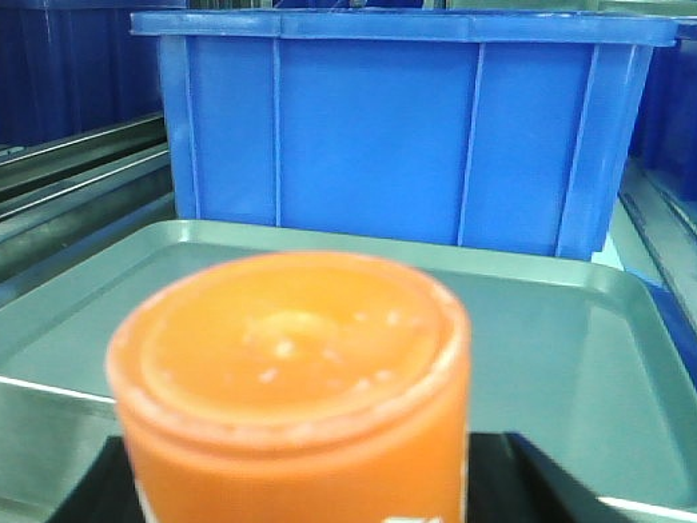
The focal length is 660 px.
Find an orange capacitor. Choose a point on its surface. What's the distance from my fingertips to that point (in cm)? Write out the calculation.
Where the fingertips would meet: pixel (305, 461), depth: about 12.0 cm
Orange capacitor: pixel (293, 386), depth: about 7.6 cm
Ahead = object depth - fingertip depth = 7.6 - 12.0 = -4.4 cm
Right of the fingertips: about -0.1 cm
Down from the fingertips: about -2.0 cm
Straight-line distance = sqrt(ahead^2 + right^2 + down^2) = sqrt((-4.4)^2 + (-0.1)^2 + (-2.0)^2) = 4.8 cm
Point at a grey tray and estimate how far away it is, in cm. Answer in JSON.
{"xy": [580, 372], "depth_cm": 35.6}
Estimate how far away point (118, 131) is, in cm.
86.5
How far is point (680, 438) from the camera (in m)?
0.296
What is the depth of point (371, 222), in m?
0.506
